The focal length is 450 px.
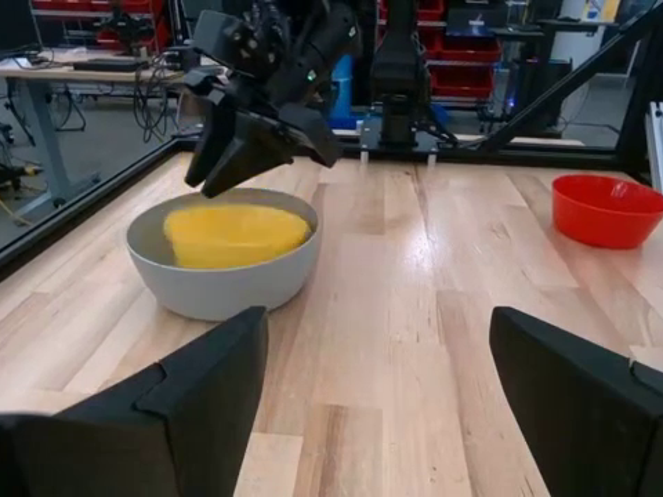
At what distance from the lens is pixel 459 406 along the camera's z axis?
28.0 cm

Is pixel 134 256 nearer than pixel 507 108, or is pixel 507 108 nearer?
pixel 134 256

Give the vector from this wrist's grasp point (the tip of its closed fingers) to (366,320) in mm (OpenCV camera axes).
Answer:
(16, 38, 248)

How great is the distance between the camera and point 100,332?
13.30 inches

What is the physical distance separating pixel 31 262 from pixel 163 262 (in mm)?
149

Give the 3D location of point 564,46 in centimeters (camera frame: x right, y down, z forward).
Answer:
(180.6, -156.8, 340.0)

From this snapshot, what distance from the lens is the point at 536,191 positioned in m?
0.621

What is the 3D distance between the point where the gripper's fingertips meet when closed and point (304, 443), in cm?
17.4

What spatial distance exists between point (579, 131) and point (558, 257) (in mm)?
3576

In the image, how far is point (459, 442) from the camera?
0.256m

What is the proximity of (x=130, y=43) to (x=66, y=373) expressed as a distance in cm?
272.3

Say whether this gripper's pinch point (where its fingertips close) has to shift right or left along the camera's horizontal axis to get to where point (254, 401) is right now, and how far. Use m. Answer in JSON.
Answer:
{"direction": "left", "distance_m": 0.029}

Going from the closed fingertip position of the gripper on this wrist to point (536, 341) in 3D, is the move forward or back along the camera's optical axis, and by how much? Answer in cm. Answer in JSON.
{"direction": "back", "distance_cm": 2.4}

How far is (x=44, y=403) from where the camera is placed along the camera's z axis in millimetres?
277

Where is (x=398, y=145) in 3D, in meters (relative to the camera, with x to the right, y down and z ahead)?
(0.109, -0.166, 0.720)

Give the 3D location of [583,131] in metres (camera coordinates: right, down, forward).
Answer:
(1.983, -0.917, 3.445)

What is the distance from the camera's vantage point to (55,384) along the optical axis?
29.1 cm

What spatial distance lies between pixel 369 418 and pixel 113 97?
5.444 m

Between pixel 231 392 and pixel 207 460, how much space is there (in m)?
0.012

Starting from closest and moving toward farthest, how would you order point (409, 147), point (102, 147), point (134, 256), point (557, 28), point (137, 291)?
1. point (134, 256)
2. point (137, 291)
3. point (409, 147)
4. point (557, 28)
5. point (102, 147)

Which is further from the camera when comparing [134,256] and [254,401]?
[134,256]

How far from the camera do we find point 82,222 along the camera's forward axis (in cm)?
50.5

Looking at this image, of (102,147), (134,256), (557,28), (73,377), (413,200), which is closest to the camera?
(73,377)

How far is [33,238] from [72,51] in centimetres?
255.9

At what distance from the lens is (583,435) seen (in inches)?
2.83

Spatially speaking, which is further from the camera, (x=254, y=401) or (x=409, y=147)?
(x=409, y=147)

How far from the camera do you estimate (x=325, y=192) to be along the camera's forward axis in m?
0.595
